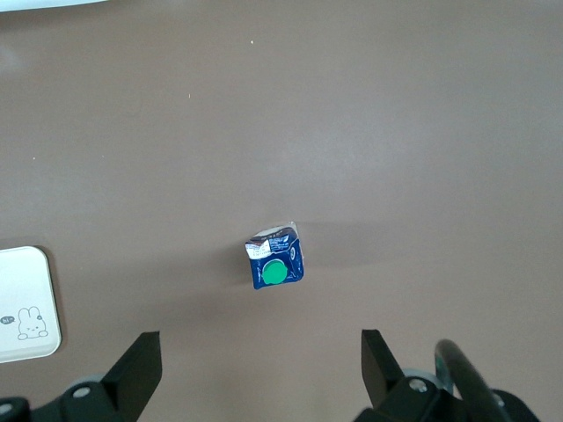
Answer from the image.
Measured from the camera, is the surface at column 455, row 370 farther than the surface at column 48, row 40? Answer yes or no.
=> No.
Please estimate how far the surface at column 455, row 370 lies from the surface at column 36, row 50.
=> 0.831m.
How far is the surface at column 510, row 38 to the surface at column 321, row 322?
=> 0.651m.
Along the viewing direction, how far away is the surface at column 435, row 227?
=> 0.657m.
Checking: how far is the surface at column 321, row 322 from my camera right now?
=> 0.668m.
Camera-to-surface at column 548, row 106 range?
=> 0.643m.
